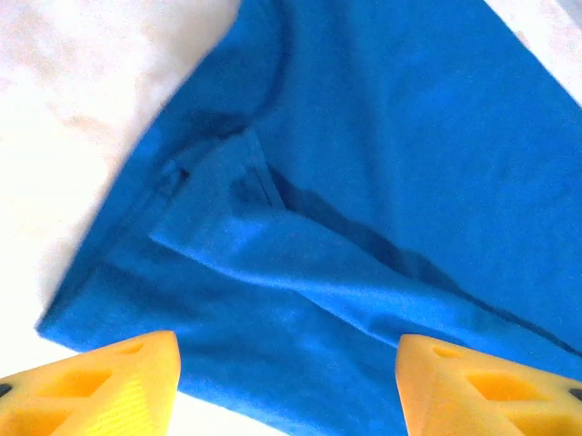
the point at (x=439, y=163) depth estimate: 227 mm
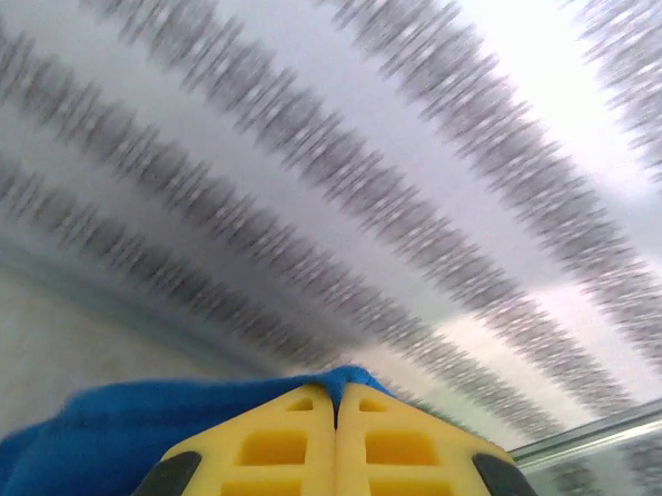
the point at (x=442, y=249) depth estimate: 537 mm
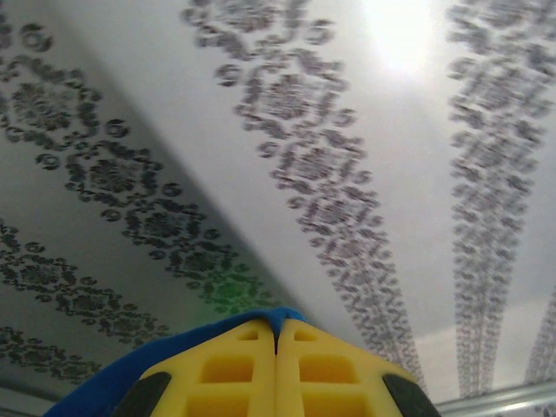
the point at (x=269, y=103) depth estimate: 216 mm
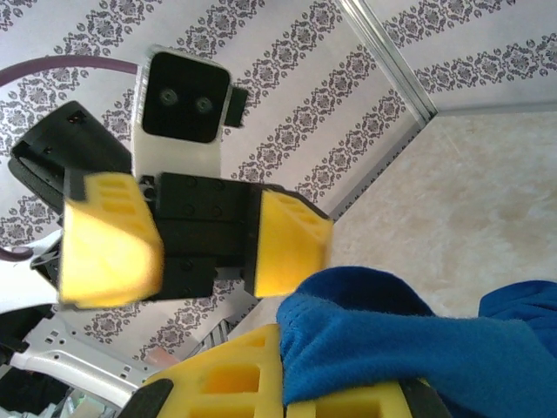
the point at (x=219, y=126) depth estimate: 190 mm
